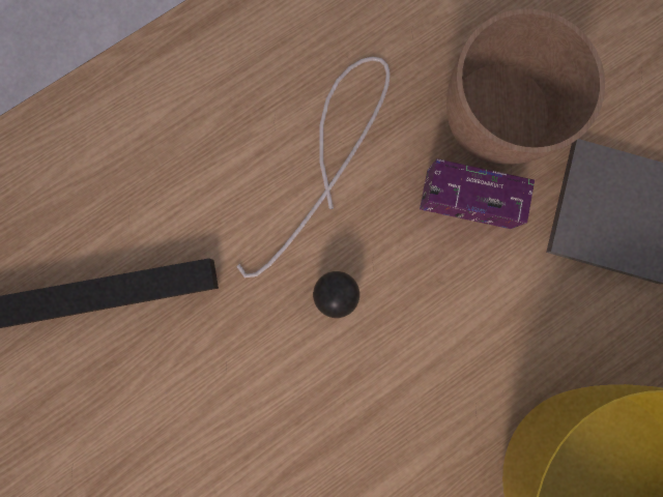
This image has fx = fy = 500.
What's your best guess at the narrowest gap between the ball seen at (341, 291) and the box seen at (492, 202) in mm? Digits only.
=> 88
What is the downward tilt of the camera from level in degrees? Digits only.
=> 84
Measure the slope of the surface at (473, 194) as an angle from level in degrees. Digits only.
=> 0
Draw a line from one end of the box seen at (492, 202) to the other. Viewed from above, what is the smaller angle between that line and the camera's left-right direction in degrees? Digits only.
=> 12
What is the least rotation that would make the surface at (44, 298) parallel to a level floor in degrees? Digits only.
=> 0
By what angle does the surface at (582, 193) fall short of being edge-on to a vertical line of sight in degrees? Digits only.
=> 90
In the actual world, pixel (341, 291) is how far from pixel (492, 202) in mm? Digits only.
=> 147
